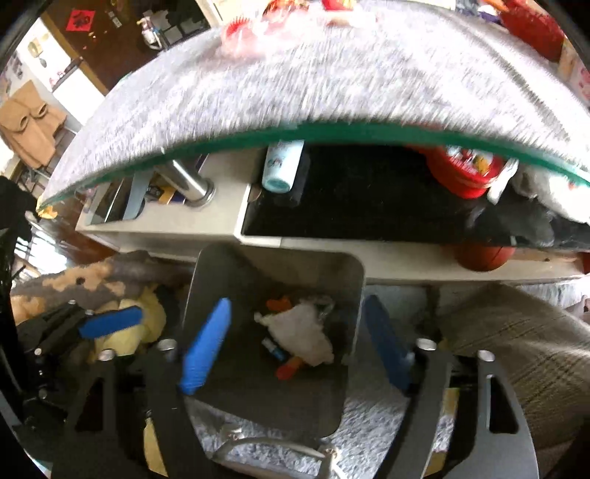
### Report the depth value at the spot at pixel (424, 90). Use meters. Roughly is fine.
Somewhere near 0.08 m.

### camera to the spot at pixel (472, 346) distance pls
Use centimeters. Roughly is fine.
18 cm from the camera.

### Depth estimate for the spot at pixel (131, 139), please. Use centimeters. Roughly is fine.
Maybe 13 cm.

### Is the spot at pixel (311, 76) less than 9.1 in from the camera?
Yes

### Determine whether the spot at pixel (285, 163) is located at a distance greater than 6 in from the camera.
Yes

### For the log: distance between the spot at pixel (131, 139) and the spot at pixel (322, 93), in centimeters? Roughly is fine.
15 cm or so.

